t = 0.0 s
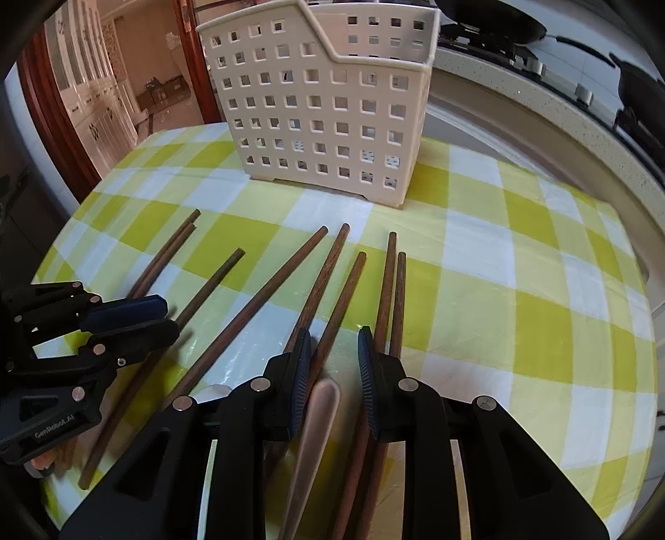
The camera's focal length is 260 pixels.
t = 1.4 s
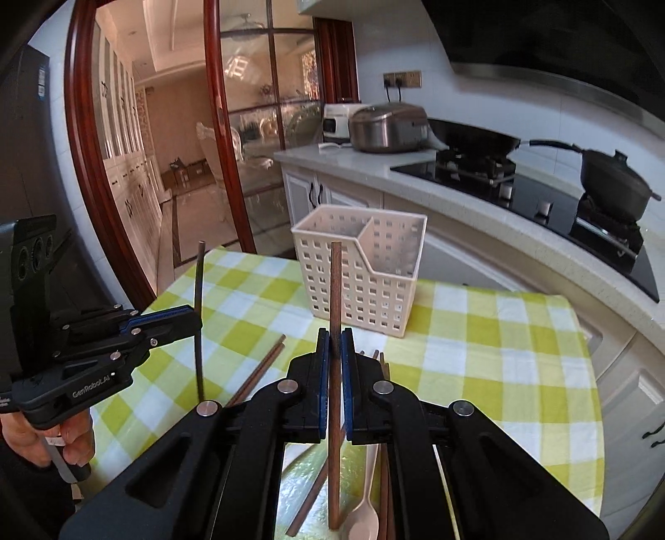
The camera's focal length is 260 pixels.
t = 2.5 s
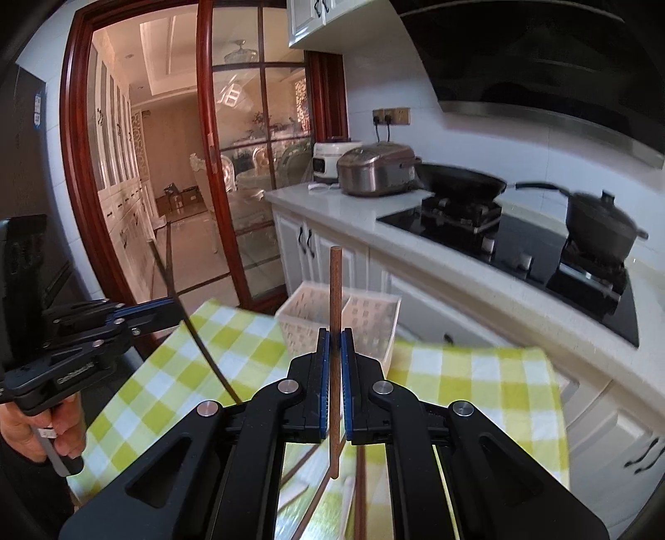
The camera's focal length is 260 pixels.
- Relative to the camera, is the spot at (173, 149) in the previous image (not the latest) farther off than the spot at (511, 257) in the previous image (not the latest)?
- yes
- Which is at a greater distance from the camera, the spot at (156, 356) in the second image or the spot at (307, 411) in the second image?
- the spot at (156, 356) in the second image
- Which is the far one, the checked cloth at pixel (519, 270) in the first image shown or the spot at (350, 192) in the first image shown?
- the spot at (350, 192) in the first image shown
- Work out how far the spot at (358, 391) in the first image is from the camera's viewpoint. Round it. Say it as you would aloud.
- twelve centimetres
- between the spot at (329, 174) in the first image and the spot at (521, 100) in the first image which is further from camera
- the spot at (521, 100) in the first image
